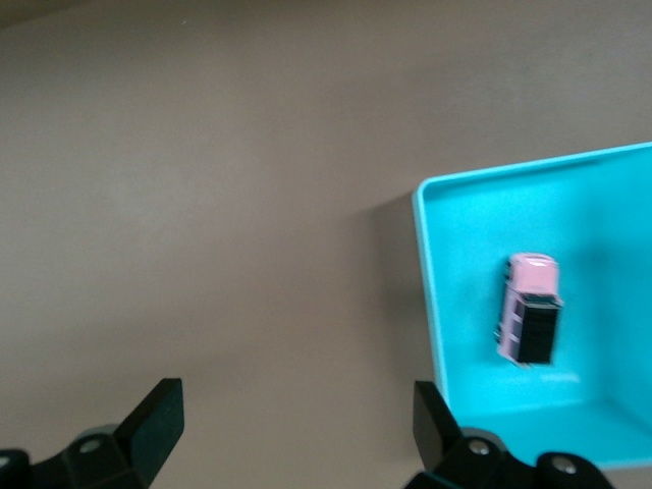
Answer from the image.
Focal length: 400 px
the surface at (355, 80) depth from viewpoint: 18.0 inches
the pink jeep toy at (530, 311) distance to camera: 17.0 inches
the surface at (322, 205) depth estimate: 18.8 inches
the surface at (425, 325) distance from viewpoint: 19.3 inches
